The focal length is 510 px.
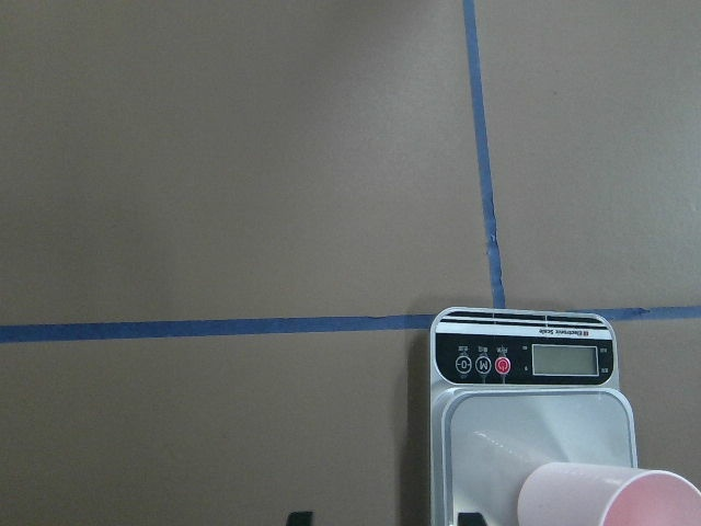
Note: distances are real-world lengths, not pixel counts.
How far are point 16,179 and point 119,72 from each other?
9.4 centimetres

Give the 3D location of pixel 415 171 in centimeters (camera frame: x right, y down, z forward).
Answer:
(4.8, -7.1, 38.1)

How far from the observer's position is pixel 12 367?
29.3 cm

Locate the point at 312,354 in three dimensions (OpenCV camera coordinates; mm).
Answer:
(-25, 59, 339)

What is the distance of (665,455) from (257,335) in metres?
0.330

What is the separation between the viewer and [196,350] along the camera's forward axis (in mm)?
321

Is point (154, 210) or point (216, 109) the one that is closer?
point (154, 210)

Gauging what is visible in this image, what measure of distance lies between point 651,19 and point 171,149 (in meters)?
0.445

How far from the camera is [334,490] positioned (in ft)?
1.076

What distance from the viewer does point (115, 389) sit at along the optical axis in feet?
1.002

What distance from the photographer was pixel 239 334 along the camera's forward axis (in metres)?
0.329

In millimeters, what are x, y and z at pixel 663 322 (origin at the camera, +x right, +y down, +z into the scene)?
(256, 46, 416)

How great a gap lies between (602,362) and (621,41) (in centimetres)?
29.1

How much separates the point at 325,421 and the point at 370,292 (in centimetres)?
9.2

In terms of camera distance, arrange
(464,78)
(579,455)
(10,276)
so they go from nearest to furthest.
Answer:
(10,276), (579,455), (464,78)

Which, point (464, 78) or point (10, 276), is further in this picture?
point (464, 78)

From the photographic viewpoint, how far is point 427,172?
0.383 meters

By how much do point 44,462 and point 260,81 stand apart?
0.277 metres

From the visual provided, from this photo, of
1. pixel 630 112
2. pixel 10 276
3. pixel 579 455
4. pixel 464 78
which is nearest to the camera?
pixel 10 276

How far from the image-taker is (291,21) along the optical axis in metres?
0.375

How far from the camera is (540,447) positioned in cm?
33.2

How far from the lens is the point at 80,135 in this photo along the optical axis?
324mm

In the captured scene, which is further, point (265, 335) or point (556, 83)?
point (556, 83)
